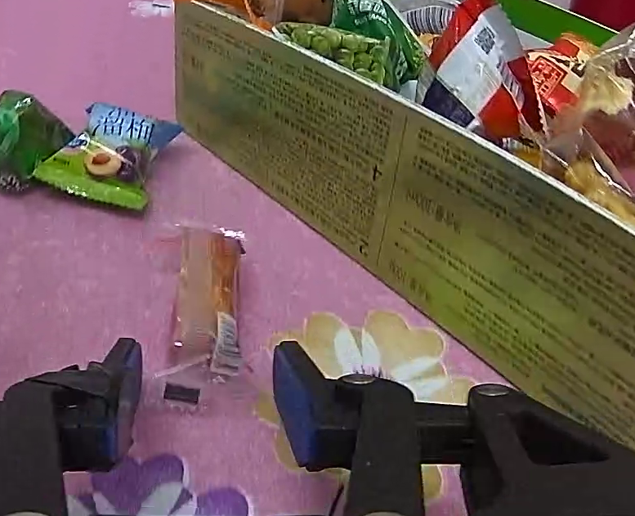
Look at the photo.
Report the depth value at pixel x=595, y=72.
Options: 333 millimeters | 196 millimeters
196 millimeters
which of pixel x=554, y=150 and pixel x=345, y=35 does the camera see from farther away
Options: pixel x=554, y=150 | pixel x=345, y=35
pixel x=345, y=35
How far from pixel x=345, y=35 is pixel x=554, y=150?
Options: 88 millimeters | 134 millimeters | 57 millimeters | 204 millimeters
88 millimeters
